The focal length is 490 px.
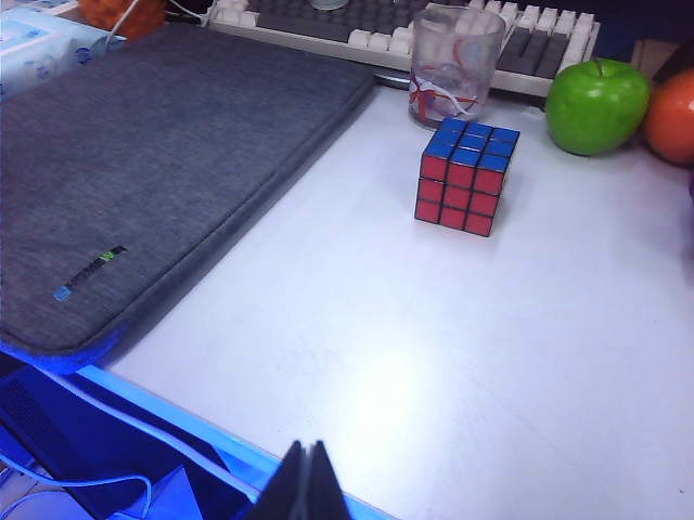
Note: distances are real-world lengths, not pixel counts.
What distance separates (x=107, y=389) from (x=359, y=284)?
159 millimetres

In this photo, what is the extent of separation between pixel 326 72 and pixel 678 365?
39.8 cm

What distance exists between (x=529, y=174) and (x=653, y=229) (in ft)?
0.333

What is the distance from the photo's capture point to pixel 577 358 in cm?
28.4

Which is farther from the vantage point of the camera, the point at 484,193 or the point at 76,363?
the point at 484,193

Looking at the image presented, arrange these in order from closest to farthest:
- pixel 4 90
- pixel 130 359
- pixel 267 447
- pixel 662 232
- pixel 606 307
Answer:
1. pixel 267 447
2. pixel 130 359
3. pixel 606 307
4. pixel 662 232
5. pixel 4 90

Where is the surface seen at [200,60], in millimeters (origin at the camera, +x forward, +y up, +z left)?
(522, 209, 161)

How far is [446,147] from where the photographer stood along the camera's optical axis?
34.0 centimetres

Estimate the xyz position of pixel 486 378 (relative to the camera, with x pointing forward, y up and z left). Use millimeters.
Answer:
(272, -66, -73)

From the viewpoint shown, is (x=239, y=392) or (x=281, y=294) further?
(x=281, y=294)

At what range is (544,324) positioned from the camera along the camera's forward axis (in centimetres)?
30.1

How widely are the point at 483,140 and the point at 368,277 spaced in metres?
0.127

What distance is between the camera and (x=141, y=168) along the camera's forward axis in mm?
376

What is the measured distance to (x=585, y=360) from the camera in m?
0.282

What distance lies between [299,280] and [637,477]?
21.2 cm

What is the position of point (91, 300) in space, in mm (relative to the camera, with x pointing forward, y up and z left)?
(274, -23, 145)

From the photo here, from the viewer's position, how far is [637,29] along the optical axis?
22.07 inches

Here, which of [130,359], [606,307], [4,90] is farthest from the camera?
[4,90]

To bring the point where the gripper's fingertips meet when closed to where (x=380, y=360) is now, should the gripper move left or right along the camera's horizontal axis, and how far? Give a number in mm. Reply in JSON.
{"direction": "right", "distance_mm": 24}

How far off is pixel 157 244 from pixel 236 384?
0.358 feet

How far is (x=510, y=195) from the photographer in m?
0.397

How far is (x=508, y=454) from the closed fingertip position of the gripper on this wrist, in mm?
178

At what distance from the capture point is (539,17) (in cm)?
54.0

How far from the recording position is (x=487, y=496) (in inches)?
8.94

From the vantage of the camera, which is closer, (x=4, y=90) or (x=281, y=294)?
(x=281, y=294)

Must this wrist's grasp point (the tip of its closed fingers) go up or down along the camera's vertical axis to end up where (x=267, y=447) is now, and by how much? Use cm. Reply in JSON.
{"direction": "down", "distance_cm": 5.6}

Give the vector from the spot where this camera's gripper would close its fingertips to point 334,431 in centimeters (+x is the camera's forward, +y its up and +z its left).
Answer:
(15.3, -5.0, 0.1)
